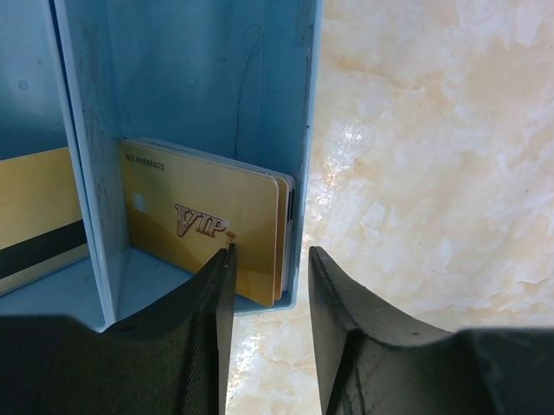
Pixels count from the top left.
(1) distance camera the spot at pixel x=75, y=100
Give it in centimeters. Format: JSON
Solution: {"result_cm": 10.6}
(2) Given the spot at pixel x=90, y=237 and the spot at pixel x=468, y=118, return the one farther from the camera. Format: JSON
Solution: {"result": "spot at pixel x=468, y=118"}
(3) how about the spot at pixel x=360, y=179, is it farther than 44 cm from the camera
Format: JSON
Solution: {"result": false}
